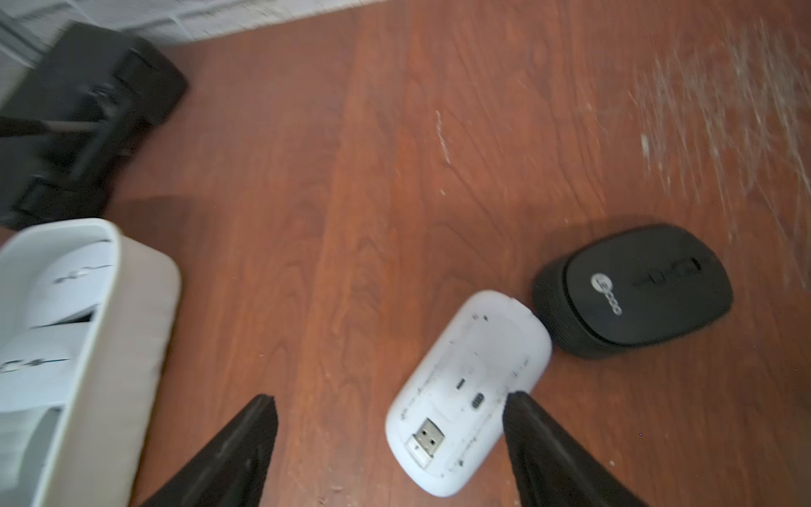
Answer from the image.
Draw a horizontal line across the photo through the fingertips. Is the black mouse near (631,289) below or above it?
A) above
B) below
A)
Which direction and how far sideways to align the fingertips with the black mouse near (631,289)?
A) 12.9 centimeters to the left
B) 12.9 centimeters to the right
B)
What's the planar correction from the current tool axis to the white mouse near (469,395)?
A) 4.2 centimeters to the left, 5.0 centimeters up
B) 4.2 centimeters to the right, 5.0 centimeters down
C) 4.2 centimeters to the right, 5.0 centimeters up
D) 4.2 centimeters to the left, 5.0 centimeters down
B)
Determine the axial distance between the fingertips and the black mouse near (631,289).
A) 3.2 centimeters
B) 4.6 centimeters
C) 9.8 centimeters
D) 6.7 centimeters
D)
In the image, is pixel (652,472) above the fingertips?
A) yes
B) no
B)
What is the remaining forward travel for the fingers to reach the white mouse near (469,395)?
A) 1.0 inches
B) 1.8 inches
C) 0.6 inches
B)
